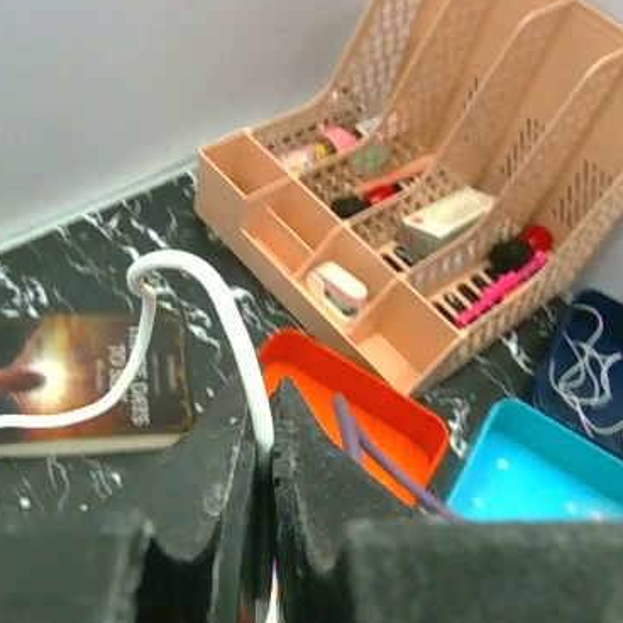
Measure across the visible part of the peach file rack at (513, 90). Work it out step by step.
Real size ≈ 41.9 cm
Edge pixels: (293, 313), (589, 6)
Apparent size = √((589 - 293)² + (313 - 6)²) = 426 px
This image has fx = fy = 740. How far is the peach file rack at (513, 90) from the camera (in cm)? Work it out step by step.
Distance = focal length · real size / apparent size = 740 · 41.9 / 426 = 72.8 cm
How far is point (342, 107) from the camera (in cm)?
87.8
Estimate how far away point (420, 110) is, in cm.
84.7
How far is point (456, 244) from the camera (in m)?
0.75
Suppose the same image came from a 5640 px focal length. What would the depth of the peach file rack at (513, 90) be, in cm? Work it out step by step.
Distance = focal length · real size / apparent size = 5640 · 41.9 / 426 = 554.7 cm
